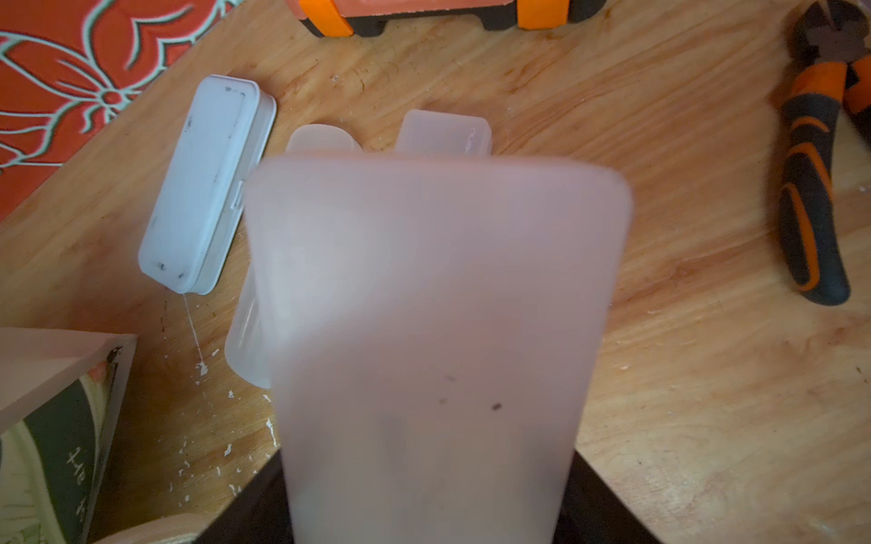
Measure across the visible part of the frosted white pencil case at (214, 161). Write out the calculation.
Real size: about 20.2 cm
Opposite edges: (170, 288), (244, 79)
Size in pixels = sqrt((244 - 170)^2 + (288 - 79)^2) = 222 px
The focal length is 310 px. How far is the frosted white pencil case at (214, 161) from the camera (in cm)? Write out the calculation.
Distance from the camera = focal length * real size / size in pixels = 310 * 20.2 / 222 = 28.2 cm
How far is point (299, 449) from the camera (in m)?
0.063
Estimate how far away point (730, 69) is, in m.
0.190
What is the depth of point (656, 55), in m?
0.206
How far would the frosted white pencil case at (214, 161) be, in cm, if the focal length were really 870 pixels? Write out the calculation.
Distance from the camera = focal length * real size / size in pixels = 870 * 20.2 / 222 = 79.2 cm
